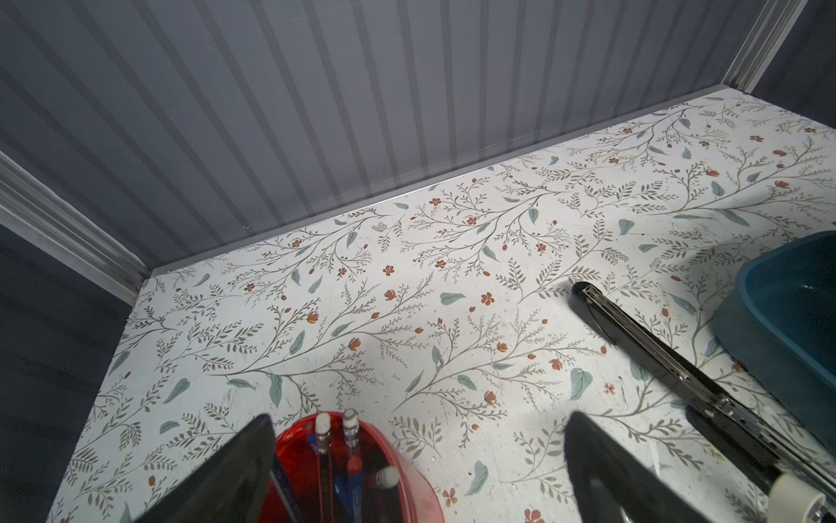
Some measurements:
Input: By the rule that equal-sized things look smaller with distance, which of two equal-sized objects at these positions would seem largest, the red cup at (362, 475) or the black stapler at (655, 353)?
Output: the red cup
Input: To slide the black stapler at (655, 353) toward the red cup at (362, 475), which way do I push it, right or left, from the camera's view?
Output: left
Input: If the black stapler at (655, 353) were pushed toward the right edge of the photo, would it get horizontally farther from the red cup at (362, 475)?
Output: yes
